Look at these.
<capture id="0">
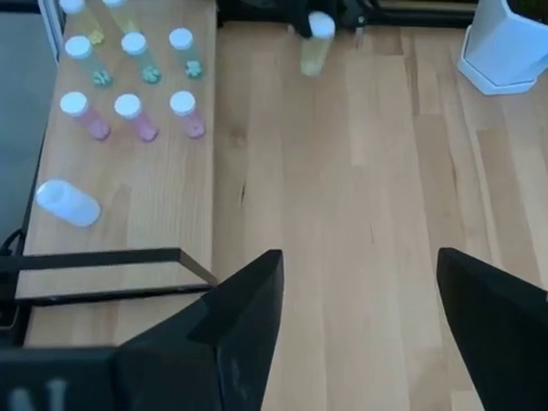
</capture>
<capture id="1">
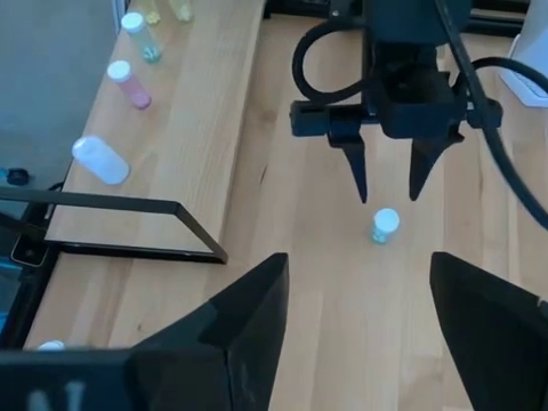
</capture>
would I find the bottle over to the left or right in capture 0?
left
